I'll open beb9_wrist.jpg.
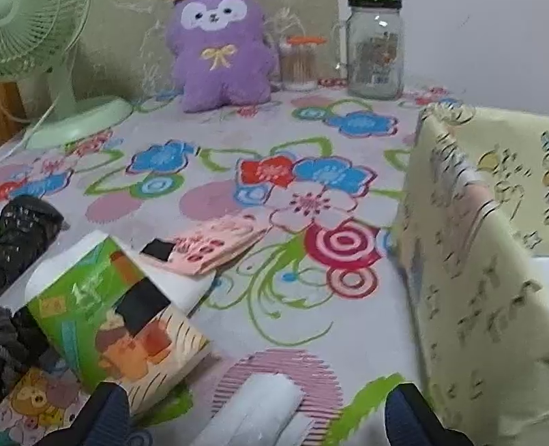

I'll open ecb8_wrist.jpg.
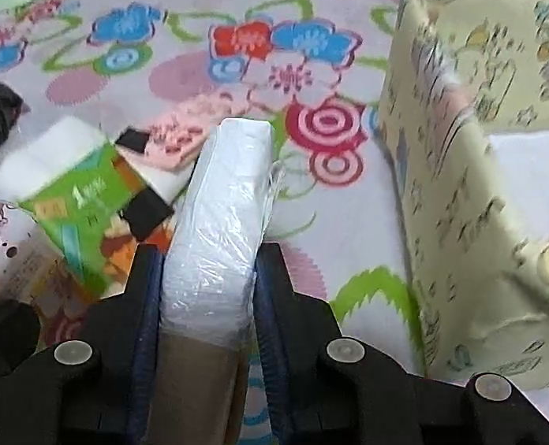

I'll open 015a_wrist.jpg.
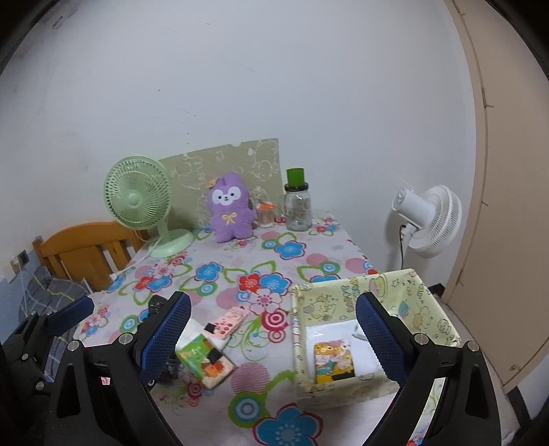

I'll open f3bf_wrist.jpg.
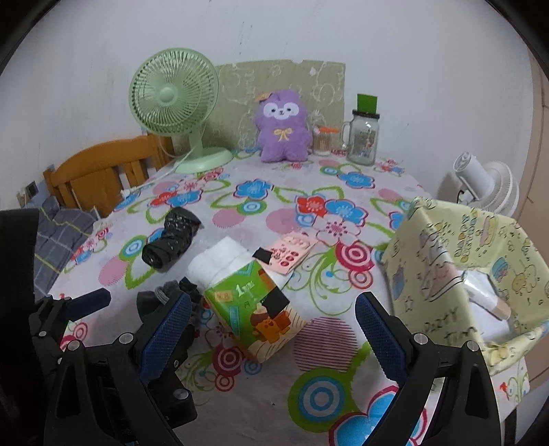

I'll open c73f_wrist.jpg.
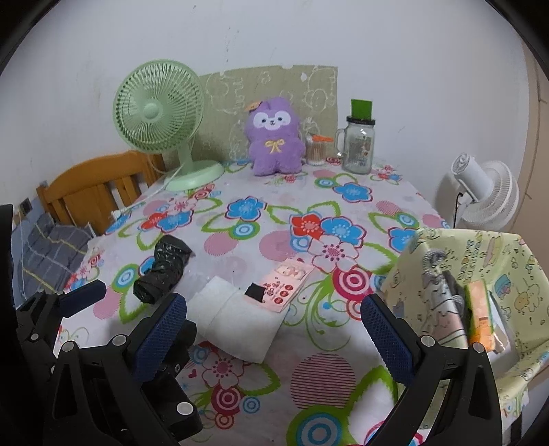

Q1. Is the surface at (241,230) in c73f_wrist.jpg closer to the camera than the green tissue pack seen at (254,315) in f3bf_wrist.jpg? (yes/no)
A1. no

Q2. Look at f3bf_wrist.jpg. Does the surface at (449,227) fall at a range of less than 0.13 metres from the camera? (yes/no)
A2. no

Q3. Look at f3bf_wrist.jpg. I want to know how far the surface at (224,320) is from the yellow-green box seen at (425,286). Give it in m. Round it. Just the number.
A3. 0.15

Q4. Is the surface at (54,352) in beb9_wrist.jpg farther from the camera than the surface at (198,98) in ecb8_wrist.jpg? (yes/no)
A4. no

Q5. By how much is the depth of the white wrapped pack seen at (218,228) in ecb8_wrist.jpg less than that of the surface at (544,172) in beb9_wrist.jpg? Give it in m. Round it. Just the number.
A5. 0.08

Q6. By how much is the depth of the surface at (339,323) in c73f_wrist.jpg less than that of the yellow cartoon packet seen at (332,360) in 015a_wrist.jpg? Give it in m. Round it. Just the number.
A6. 0.04

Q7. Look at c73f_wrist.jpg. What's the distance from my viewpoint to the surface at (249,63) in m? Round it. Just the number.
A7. 0.43

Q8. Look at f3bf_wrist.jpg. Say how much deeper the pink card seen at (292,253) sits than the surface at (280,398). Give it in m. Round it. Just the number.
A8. 0.10

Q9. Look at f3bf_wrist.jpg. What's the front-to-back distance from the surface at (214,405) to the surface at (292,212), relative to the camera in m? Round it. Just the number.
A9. 0.20

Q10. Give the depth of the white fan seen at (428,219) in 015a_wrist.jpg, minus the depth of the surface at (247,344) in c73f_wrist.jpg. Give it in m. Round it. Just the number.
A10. 0.44

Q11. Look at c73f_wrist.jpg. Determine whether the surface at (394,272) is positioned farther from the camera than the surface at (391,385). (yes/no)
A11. yes

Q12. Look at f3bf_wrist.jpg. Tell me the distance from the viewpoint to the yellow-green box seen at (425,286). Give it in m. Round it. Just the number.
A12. 0.12

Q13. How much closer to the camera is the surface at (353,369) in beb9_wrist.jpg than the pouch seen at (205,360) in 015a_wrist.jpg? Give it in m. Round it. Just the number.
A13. 0.06

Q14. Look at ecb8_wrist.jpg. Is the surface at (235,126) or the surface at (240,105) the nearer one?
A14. surface at (235,126)

